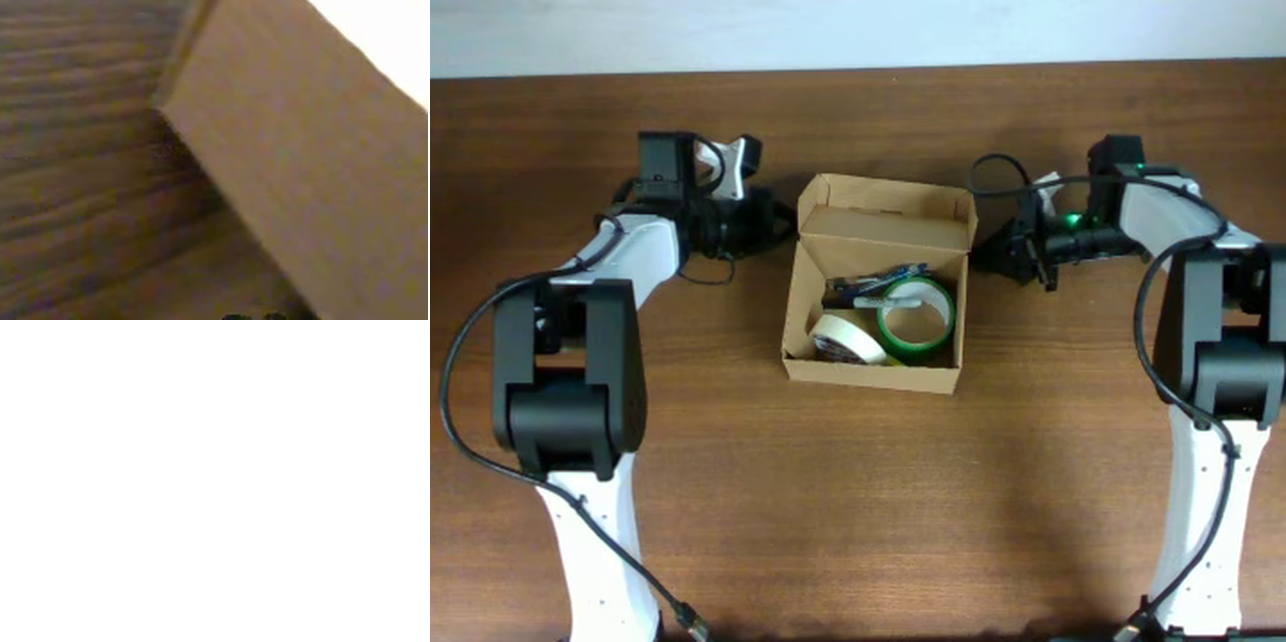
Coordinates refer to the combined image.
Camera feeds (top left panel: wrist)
depth from camera for the surface at x=303, y=263
A rough figure will do. About 10 cm.
Work out how far the surface at x=364, y=243 is from the camera's viewpoint. A rough figure will do. Estimated at 9 cm.
What's the z-distance of the surface at x=11, y=192 from the camera? A rough figure will do. Around 11 cm.
